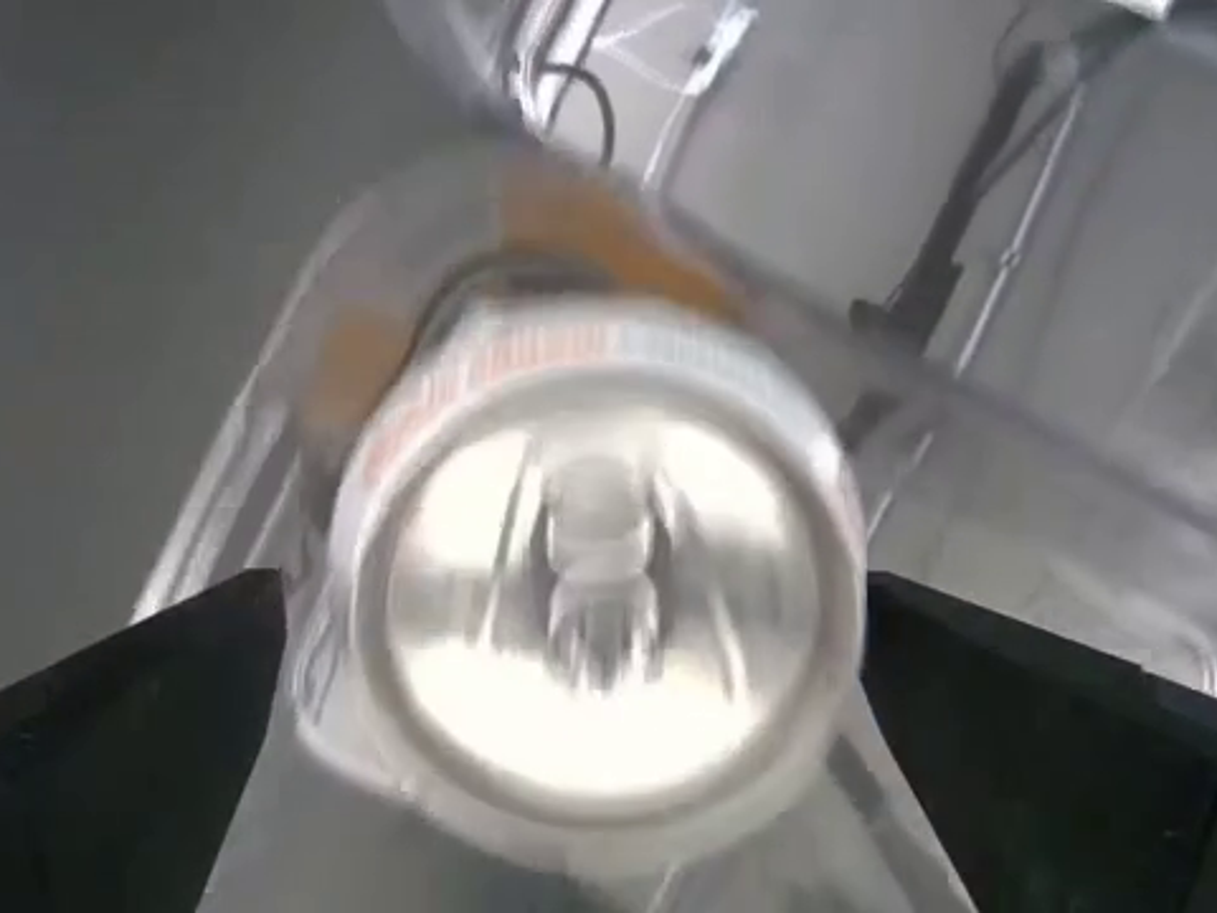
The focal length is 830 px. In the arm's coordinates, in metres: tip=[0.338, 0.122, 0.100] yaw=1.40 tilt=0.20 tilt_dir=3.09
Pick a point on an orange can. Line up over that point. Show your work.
Orange can: at (584, 584)
Where the gripper would land: (584, 608)
Error right in the picture ≈ -0.002 m
Error up in the picture ≈ 0.009 m
Picture right, in the arm's axes = (cos(yaw), sin(yaw)) = (cos(1.40), sin(1.40)) = (0.170, 0.985)
Picture up, in the arm's axes = (-sin(yaw), cos(yaw)) = (-0.985, 0.170)
Move = error right × picture right + error up × picture up = -0.002 × (0.170, 0.985) + 0.009 × (-0.985, 0.170) = (-0.009, 0.000) m
New position = tip + move = (0.338, 0.122) + (-0.009, 0.000) = (0.329, 0.122) m
Length of the move = √((-0.009)² + 0.000²) = 0.009 m
Lined up before moving (within 0.02 m)? 0.009 < 0.02, so yes
